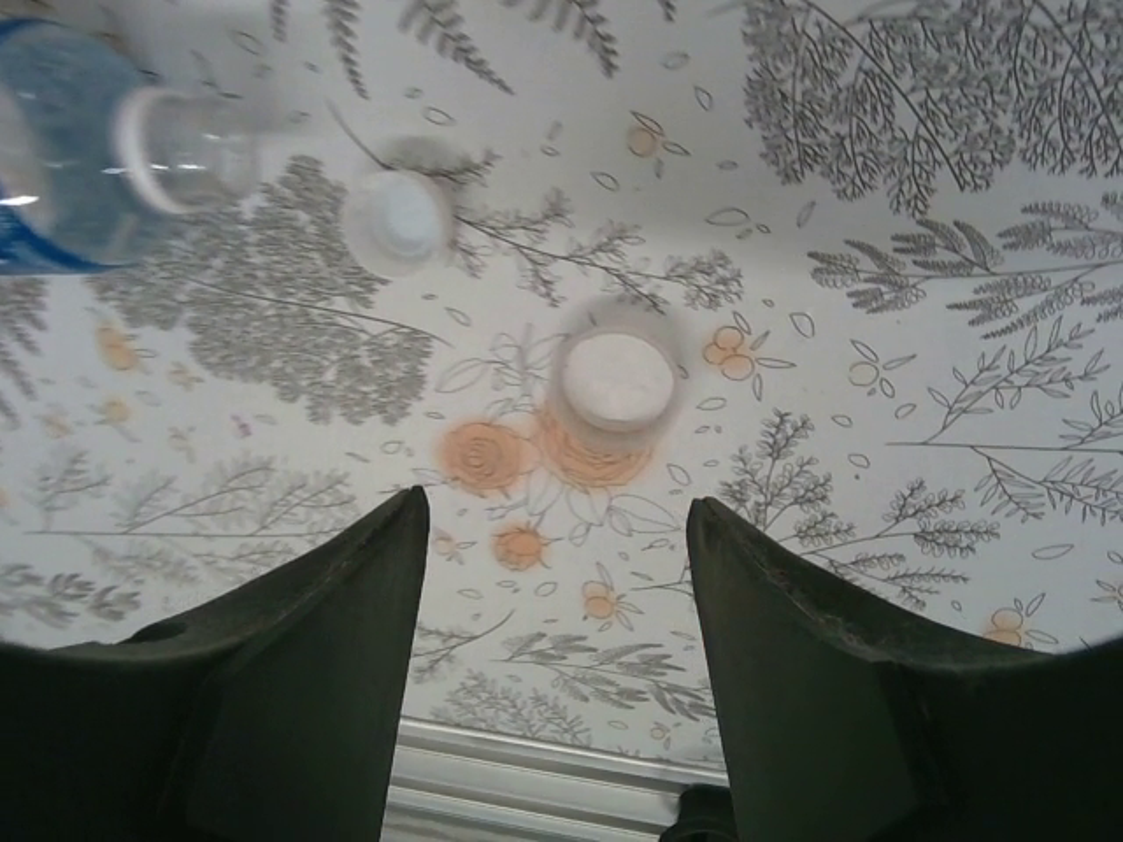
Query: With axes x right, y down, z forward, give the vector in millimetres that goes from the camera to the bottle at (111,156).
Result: (-123, -71, 185)
